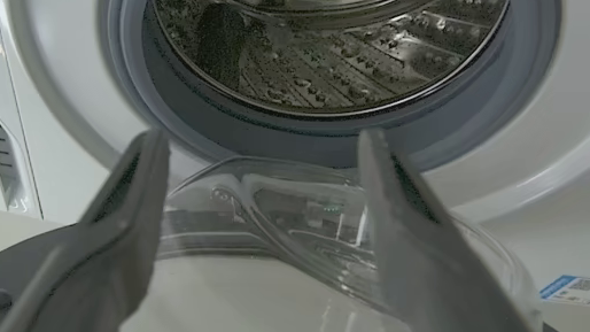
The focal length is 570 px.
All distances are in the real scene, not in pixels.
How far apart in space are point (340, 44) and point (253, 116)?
0.297 metres

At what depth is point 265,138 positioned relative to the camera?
1.886 feet

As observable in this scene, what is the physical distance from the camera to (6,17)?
0.391 meters

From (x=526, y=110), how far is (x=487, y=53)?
0.060 metres

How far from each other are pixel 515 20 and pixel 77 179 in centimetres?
42.3

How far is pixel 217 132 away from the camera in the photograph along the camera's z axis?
0.544 m

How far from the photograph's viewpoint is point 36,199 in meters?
0.593

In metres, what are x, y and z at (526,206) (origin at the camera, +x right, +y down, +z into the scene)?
(0.220, 0.038, 0.563)

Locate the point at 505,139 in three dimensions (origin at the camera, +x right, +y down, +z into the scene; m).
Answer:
(0.184, -0.024, 0.510)

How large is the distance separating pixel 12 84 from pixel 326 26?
512mm

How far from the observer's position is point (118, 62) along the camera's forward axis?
0.446 meters

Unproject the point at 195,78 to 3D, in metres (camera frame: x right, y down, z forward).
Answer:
(-0.101, -0.088, 0.560)

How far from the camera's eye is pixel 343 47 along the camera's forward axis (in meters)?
0.821

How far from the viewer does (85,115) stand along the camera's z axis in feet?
1.659

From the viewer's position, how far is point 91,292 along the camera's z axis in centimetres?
8.1

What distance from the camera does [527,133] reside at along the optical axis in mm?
502
